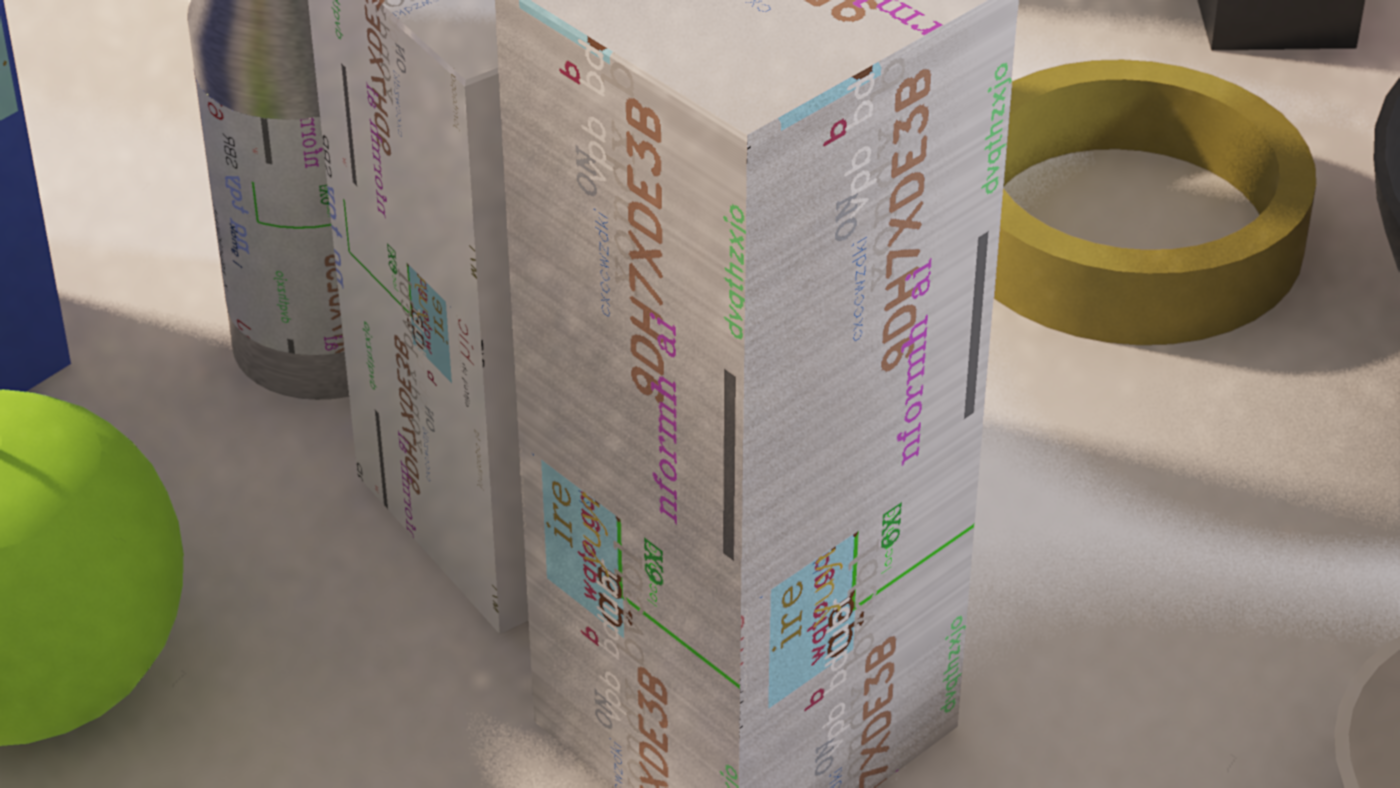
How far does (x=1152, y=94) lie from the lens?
81.5 cm

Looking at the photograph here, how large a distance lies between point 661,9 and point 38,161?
34.7cm

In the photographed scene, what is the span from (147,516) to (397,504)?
8.6 centimetres

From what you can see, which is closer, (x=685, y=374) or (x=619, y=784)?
(x=685, y=374)

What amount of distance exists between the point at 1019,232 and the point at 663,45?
0.849 feet

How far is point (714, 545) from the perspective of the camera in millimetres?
568

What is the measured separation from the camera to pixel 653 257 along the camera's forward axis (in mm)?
537

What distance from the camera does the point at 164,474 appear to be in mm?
727

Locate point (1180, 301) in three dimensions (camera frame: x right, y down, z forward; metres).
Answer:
(0.123, -0.024, 0.755)

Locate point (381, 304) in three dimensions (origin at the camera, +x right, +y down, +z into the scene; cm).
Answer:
(-7.2, -2.0, 66.7)

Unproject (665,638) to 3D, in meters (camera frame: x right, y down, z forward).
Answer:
(-0.007, 0.050, 0.600)

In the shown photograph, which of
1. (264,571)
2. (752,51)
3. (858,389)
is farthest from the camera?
(264,571)

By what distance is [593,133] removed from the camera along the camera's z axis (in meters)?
0.533

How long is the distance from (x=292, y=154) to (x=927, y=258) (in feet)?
0.658

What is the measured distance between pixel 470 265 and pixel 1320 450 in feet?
0.781

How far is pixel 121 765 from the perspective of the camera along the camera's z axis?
65.5cm

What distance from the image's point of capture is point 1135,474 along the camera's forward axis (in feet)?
2.386

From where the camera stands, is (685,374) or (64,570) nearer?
(685,374)

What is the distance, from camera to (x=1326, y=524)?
0.714 m

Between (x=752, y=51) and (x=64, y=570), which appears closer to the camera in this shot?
(x=752, y=51)

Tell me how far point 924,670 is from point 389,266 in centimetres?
14.8

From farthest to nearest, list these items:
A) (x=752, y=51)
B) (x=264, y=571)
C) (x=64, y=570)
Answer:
(x=264, y=571)
(x=64, y=570)
(x=752, y=51)

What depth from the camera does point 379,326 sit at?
2.210 ft
